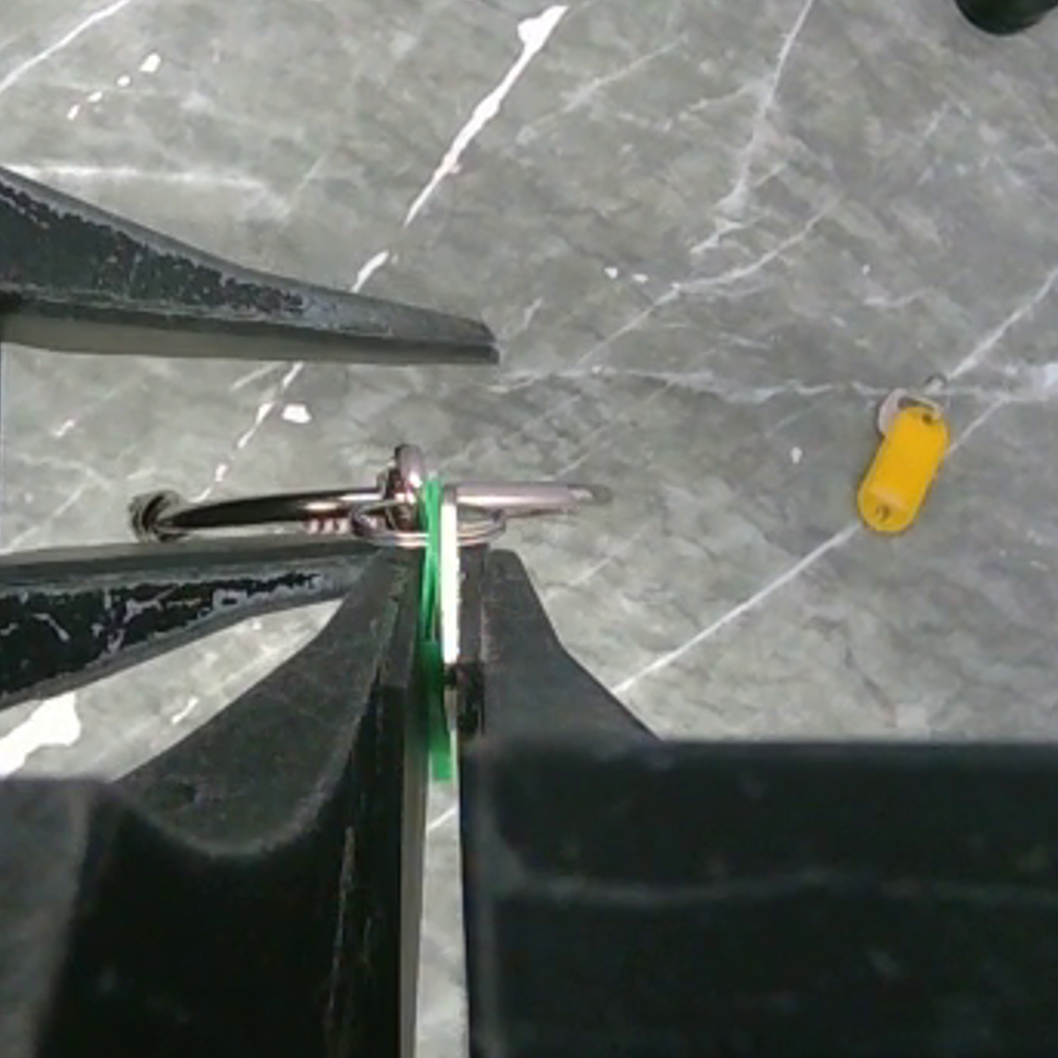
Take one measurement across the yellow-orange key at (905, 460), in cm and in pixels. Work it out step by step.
Actual size ≈ 5.0 cm
Endpoints: (887, 531), (922, 400)
Apparent size = √((922 − 887)² + (531 − 400)²) = 136 px
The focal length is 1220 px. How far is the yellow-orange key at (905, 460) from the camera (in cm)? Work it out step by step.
Depth = focal length × actual size / apparent size = 1220 × 5.0 / 136 = 44.9 cm
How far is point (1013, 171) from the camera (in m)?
0.466
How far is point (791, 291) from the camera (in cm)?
44.4
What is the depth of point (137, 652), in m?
0.146
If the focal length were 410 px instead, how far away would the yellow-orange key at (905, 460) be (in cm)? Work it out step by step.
Depth = focal length × actual size / apparent size = 410 × 5.0 / 136 = 15.1 cm
